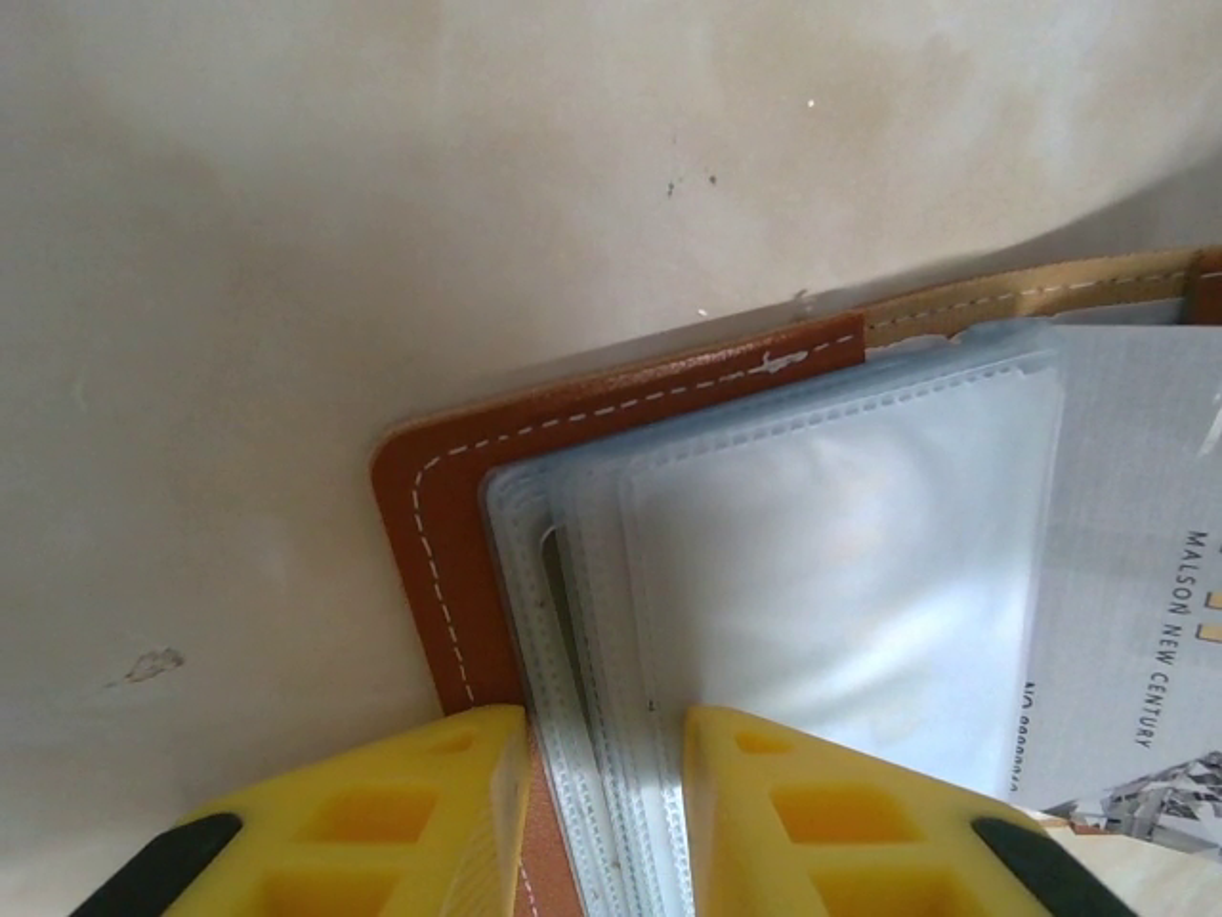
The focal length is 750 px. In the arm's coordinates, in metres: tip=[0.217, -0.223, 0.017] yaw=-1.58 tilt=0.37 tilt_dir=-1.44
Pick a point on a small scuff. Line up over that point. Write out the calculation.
Small scuff: at (151, 665)
Where the gripper would land: (604, 739)
Offset right in the image ~ -0.047 m
Offset up in the image ~ 0.019 m
Image right, in the arm's axes = (cos(yaw), sin(yaw)) = (cos(-1.58), sin(-1.58)) = (-0.009, -1.000)
Image up, in the arm's axes = (-sin(yaw), cos(yaw)) = (1.000, -0.009)
Move = offset right * image right + offset up * image up = -0.047 * (-0.009, -1.000) + 0.019 * (1.000, -0.009) = (0.019, 0.047) m
New position = tip + move = (0.217, -0.223) + (0.019, 0.047) = (0.236, -0.176) m
Distance to move = sqrt(0.019**2 + 0.047**2) = 0.051 m
Lined up already (within 0.02 m)? 0.051 >= 0.02, so no
